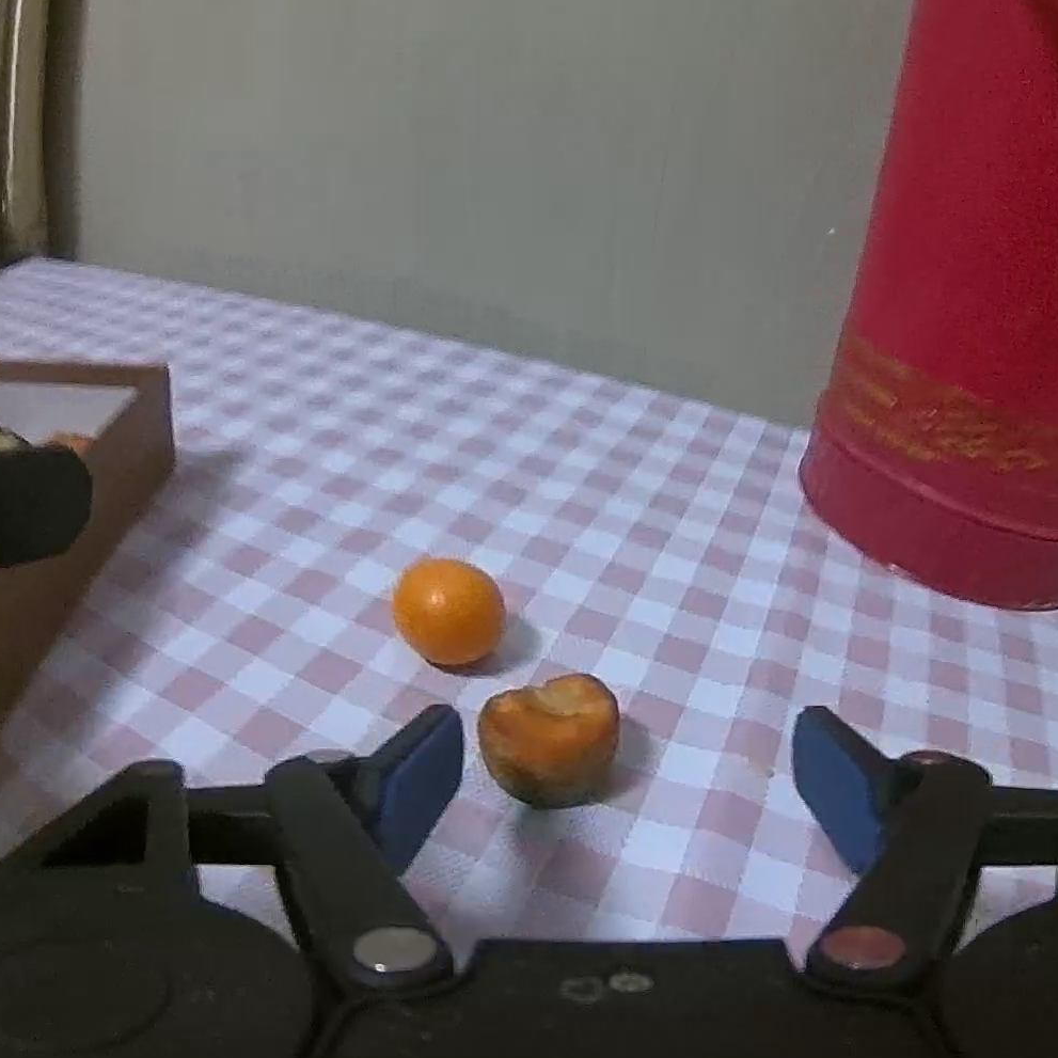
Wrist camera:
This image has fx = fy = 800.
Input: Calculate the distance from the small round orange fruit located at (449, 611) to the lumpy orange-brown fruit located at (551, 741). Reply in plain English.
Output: The distance separating the small round orange fruit located at (449, 611) and the lumpy orange-brown fruit located at (551, 741) is roughly 5.4cm.
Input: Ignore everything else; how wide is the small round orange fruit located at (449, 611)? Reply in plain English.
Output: In reality, the small round orange fruit located at (449, 611) is 3.4cm wide.
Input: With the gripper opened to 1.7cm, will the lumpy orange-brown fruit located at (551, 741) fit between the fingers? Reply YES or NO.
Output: NO.
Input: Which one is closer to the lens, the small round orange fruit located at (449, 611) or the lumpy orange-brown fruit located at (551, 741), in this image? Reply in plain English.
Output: Comparing the small round orange fruit located at (449, 611) with the lumpy orange-brown fruit located at (551, 741), the nearer to the camera is the lumpy orange-brown fruit.
